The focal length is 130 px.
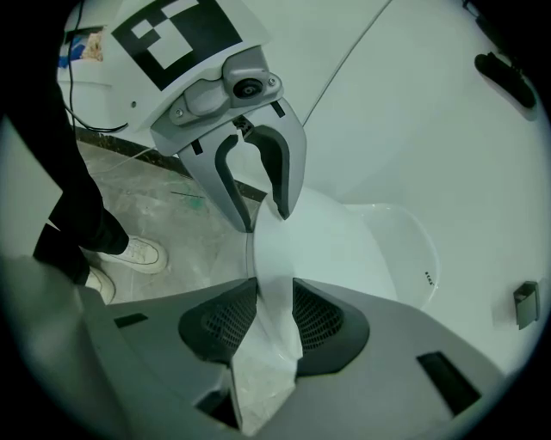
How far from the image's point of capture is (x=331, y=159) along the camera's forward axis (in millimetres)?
637

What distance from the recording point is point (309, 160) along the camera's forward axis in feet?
2.069

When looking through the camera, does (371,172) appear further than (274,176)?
Yes

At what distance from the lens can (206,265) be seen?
0.465m

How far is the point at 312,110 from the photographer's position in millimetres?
429

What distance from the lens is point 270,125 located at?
0.305 feet

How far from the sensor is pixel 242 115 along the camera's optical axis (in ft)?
0.278

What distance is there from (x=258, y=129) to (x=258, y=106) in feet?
0.061

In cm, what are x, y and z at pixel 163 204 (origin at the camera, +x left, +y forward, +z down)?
(46.9, 44.0, -5.1)

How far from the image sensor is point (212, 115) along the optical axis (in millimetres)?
73

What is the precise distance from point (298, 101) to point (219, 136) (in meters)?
0.514

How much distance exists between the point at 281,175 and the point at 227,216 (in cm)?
6.3

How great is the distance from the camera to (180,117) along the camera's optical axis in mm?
63

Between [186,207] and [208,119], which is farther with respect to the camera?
[186,207]

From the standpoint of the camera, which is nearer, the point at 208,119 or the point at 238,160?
the point at 208,119

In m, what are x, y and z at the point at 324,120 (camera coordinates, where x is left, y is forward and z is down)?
(-0.208, 0.467, -0.417)

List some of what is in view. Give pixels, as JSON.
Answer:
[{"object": "lid", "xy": [318, 250]}]

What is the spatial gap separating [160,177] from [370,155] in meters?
1.124
